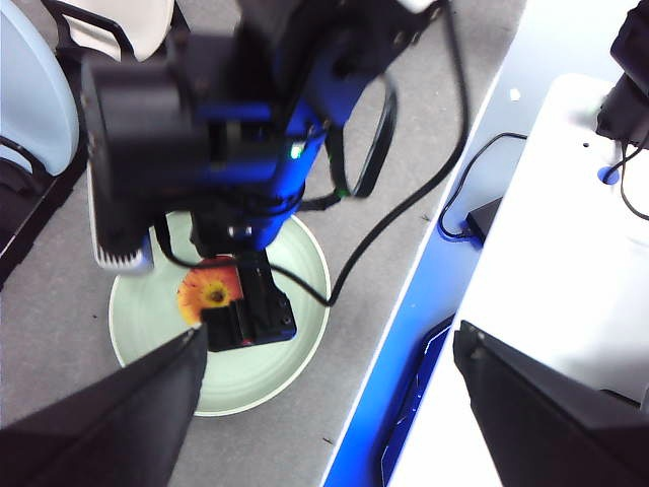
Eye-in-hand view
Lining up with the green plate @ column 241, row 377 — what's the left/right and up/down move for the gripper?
left: 7.9 cm, down: 18.1 cm

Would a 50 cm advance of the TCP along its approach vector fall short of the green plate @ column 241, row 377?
no

